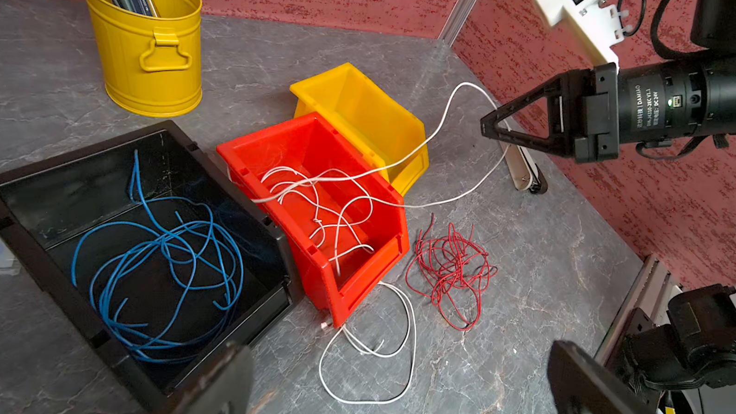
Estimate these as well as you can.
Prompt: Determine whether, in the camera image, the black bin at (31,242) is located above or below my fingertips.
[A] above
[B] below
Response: [A] above

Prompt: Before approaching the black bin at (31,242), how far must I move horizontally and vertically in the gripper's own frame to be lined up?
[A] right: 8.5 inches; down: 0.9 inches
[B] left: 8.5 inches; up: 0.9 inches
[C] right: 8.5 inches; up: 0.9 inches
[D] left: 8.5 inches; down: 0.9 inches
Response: [D] left: 8.5 inches; down: 0.9 inches

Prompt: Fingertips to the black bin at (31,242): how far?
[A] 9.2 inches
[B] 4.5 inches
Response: [A] 9.2 inches

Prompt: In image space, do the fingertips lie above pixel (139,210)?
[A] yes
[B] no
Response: [B] no

